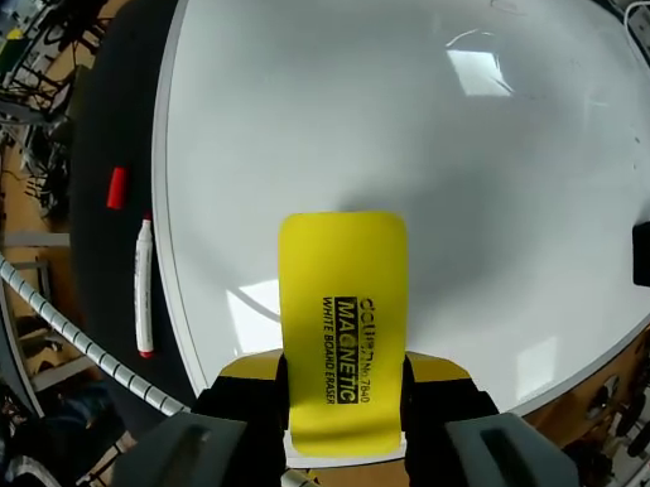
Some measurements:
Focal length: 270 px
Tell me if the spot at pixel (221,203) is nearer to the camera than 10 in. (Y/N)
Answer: Y
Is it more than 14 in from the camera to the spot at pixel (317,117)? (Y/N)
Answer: N
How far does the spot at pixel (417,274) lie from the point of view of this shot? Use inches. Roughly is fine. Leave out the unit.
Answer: 7
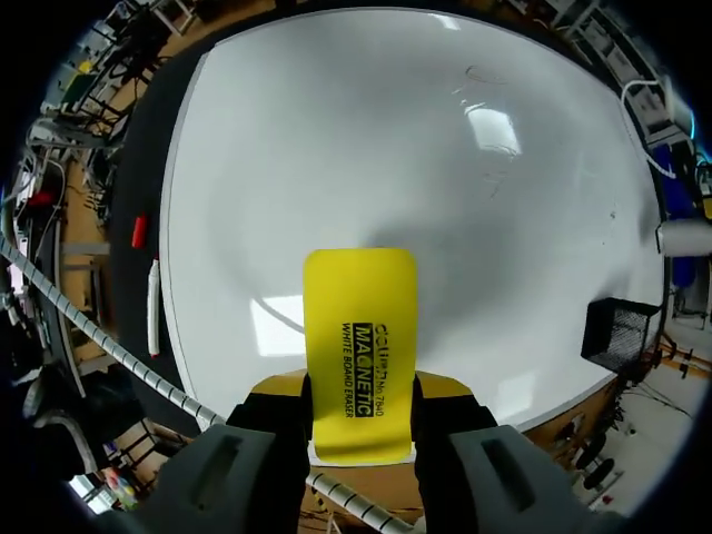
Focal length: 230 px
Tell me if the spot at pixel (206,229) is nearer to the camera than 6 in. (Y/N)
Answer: N
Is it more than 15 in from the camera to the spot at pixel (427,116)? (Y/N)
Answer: N
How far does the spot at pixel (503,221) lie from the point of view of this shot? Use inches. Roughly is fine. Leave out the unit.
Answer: 7
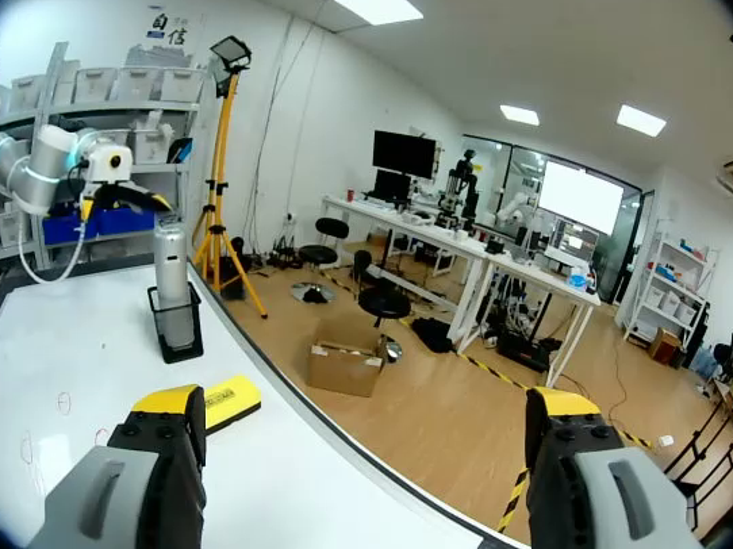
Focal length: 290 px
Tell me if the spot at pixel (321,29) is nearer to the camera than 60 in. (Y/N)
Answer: N
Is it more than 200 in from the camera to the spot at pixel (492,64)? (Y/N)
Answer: N
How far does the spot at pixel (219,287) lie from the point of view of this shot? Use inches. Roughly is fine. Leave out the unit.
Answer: 73
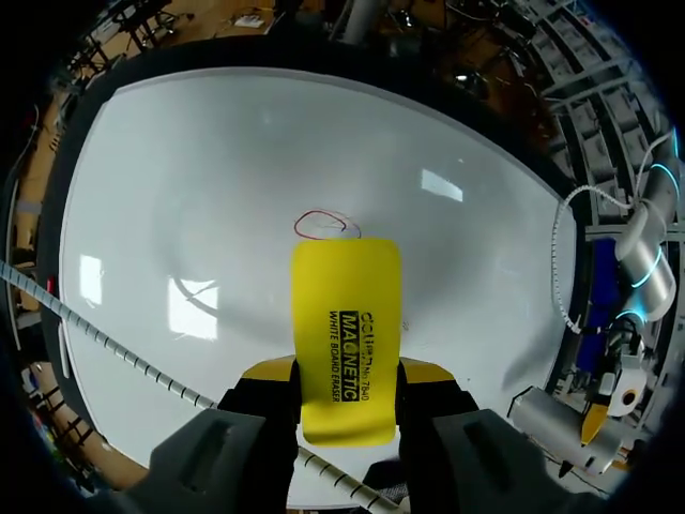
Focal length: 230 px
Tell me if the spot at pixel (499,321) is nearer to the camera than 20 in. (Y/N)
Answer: Y
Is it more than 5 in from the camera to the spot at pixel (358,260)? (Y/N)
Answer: N
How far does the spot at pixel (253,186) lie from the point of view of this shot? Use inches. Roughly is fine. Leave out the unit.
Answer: 7
